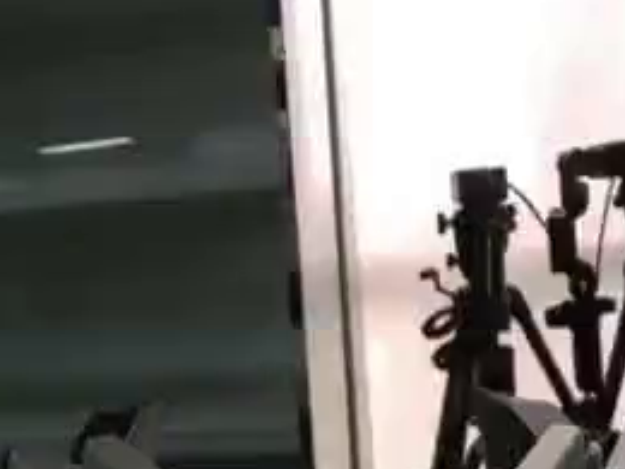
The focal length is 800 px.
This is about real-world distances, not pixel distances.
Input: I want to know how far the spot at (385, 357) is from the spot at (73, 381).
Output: ~23.1 inches.
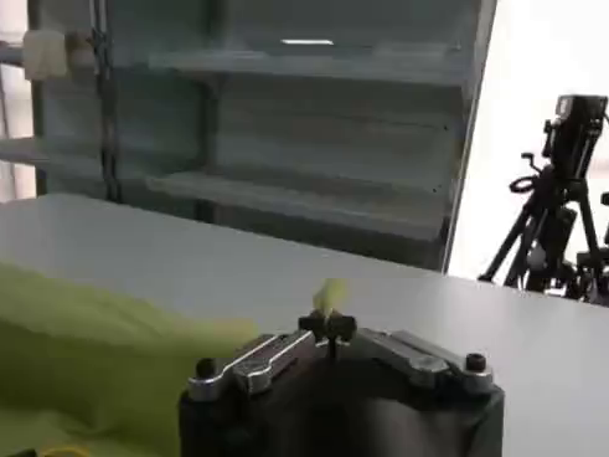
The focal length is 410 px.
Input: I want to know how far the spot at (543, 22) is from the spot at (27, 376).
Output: ~58.2 inches.
